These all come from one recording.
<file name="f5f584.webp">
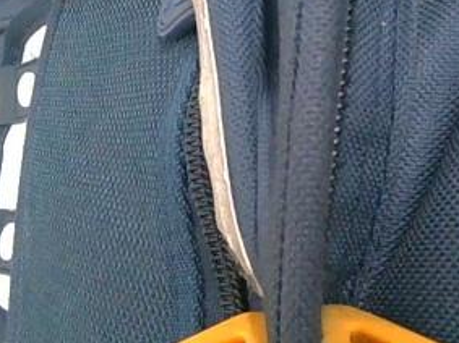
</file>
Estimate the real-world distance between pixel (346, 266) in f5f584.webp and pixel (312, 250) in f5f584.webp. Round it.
about 1 inch
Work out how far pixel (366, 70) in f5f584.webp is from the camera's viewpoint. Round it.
about 4 inches
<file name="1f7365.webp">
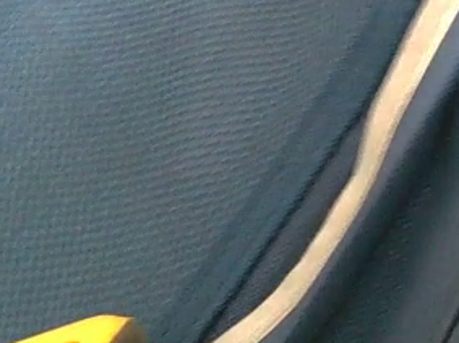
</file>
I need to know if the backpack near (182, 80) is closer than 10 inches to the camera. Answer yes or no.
yes
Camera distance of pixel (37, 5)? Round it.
about 6 inches
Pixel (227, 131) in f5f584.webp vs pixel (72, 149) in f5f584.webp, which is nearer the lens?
pixel (227, 131) in f5f584.webp
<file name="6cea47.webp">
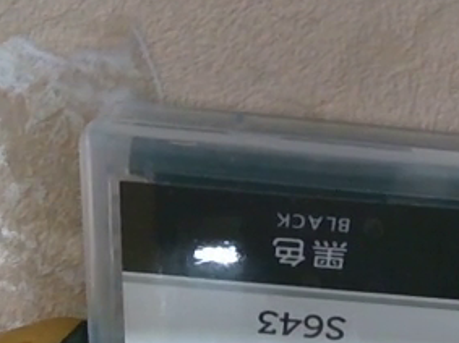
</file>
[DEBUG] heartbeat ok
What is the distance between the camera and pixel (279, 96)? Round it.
about 3 inches
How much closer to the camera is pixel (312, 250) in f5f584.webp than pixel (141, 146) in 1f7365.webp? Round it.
3 inches
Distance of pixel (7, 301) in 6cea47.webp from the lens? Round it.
about 4 inches
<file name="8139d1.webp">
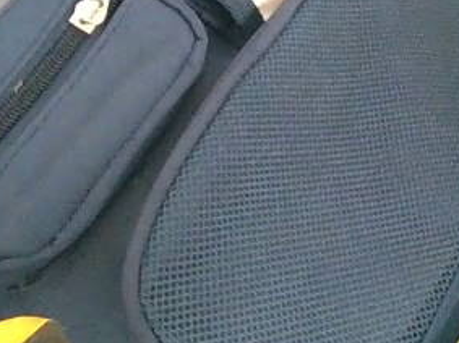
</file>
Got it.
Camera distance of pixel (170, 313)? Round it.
about 6 inches
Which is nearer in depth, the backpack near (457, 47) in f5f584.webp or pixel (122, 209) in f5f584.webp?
the backpack near (457, 47) in f5f584.webp
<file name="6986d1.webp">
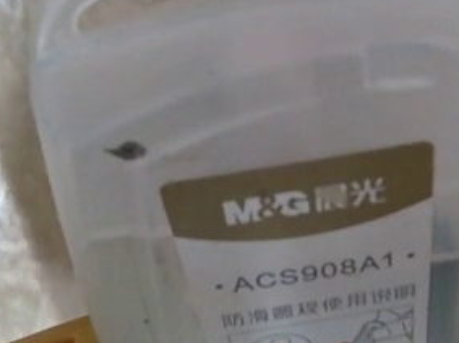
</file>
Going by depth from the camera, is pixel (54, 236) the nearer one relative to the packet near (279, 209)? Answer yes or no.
no
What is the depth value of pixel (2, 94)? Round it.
about 3 inches
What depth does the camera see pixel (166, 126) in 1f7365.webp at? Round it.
about 6 inches
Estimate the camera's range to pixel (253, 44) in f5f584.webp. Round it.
about 4 inches
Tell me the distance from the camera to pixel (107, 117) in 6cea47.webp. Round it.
about 3 inches
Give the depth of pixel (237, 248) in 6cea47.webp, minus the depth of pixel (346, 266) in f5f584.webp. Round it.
-1 inch
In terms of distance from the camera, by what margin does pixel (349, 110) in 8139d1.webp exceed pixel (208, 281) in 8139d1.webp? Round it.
about 1 inch
